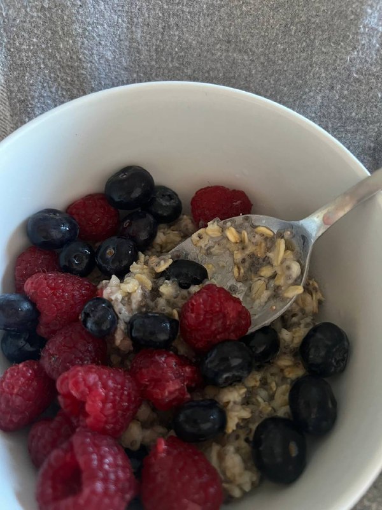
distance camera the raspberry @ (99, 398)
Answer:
189 mm
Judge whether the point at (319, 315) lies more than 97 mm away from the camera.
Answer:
yes
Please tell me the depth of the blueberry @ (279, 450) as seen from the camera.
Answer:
192 mm
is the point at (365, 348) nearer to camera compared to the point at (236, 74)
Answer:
yes
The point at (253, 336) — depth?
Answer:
216 mm
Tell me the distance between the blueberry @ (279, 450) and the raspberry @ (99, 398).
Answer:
48 mm
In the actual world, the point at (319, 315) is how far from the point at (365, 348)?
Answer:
28 mm
